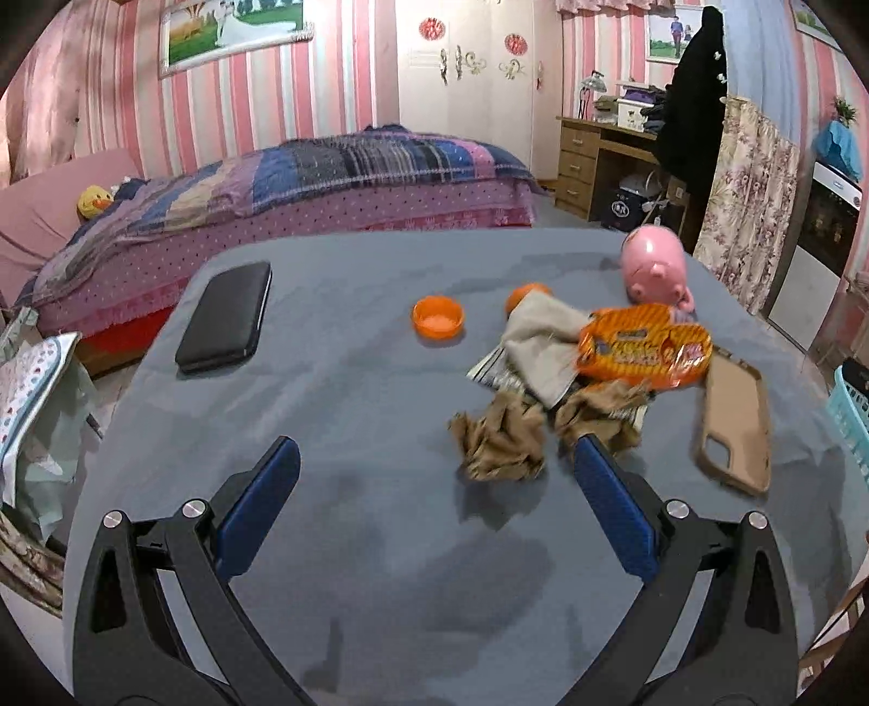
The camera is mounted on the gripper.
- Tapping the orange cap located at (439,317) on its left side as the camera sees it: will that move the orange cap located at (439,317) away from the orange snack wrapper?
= no
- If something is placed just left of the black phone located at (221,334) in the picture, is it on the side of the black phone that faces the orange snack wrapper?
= no
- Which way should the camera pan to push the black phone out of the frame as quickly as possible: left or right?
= right
